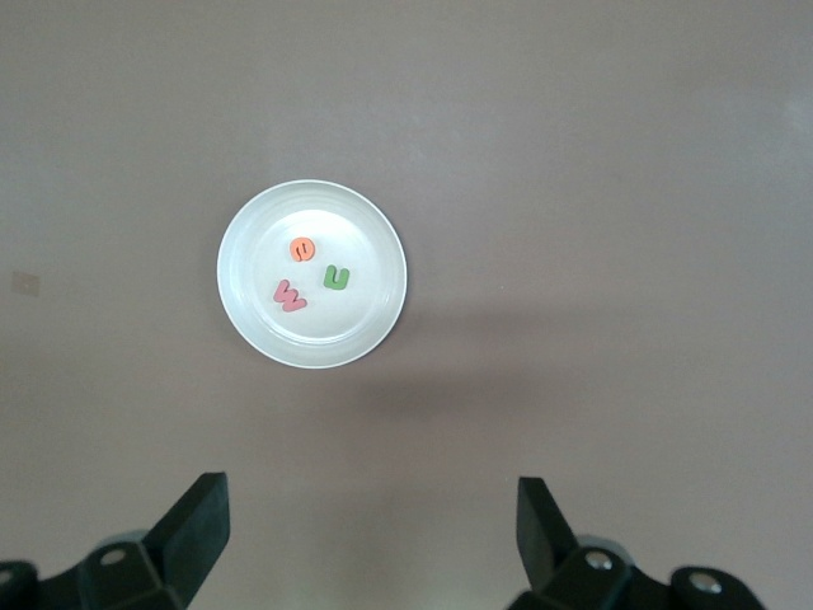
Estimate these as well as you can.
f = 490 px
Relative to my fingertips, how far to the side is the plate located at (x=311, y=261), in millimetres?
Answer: 91 mm left
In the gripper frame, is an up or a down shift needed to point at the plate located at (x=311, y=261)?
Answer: up
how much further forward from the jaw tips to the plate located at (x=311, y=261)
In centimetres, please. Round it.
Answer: 38 cm
